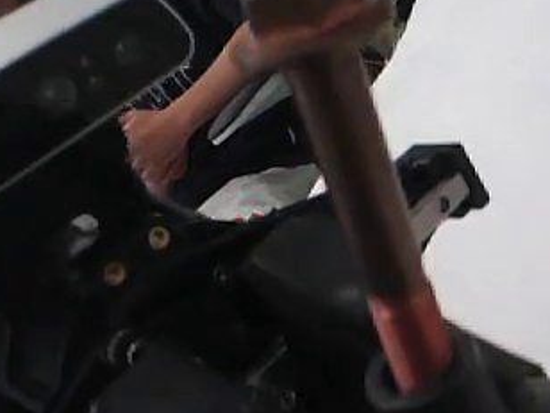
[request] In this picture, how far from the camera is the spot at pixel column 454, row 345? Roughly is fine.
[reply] 12 cm
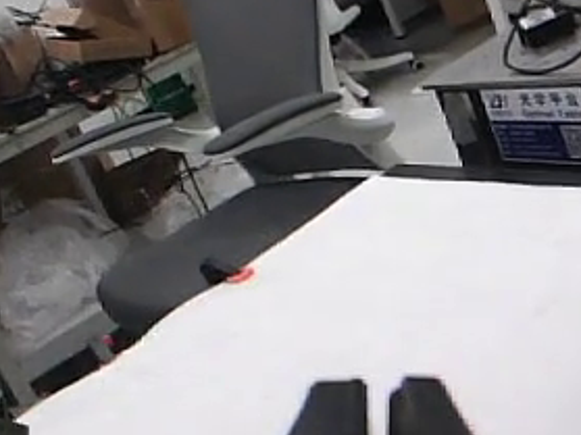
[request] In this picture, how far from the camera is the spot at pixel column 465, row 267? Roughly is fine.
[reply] 70 cm
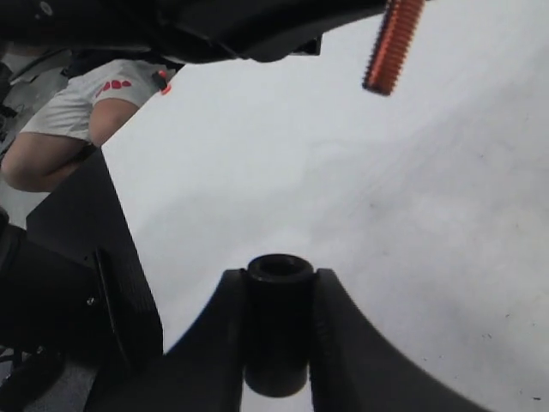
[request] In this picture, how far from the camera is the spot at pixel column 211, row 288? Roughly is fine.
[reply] 36 cm
